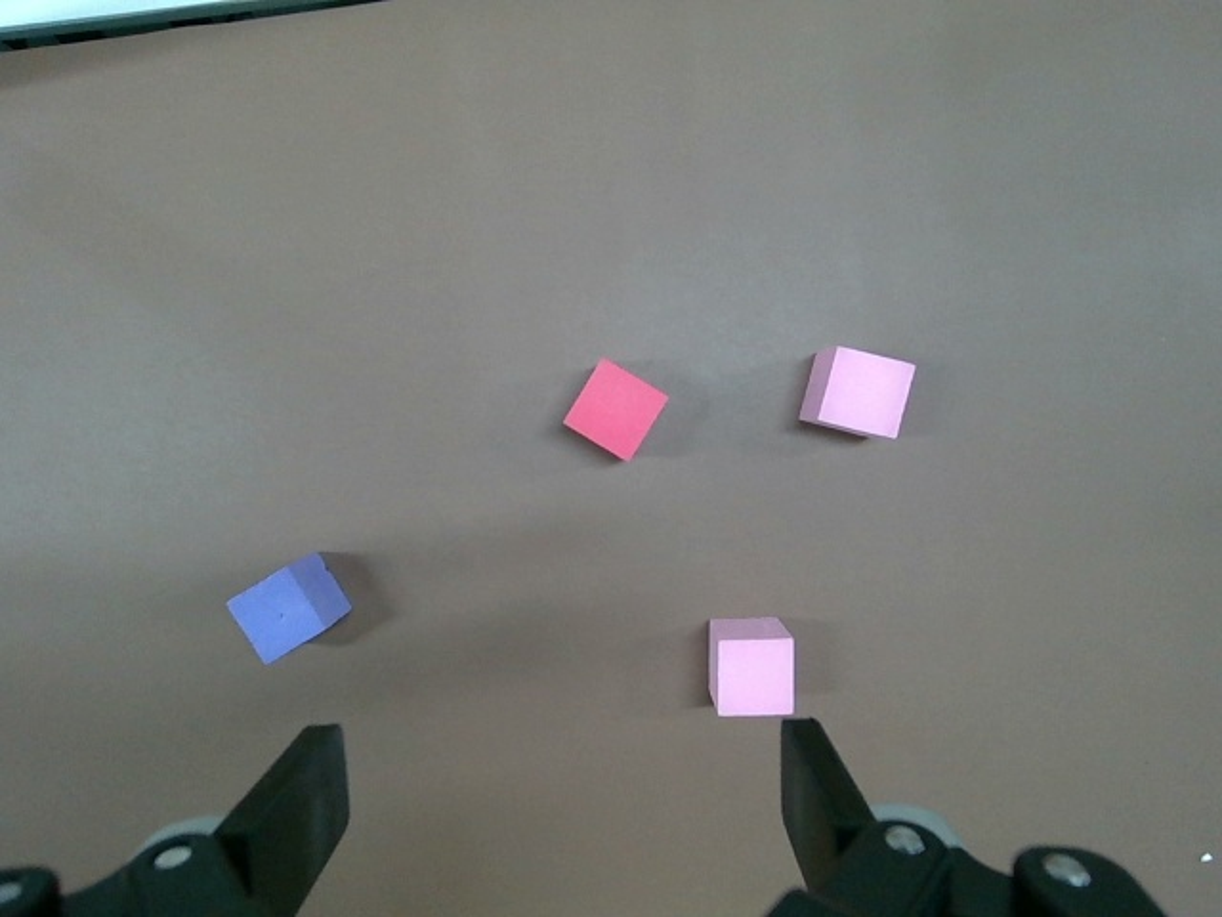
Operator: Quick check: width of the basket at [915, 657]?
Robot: Can't see any basket
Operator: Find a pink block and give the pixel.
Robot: [753, 667]
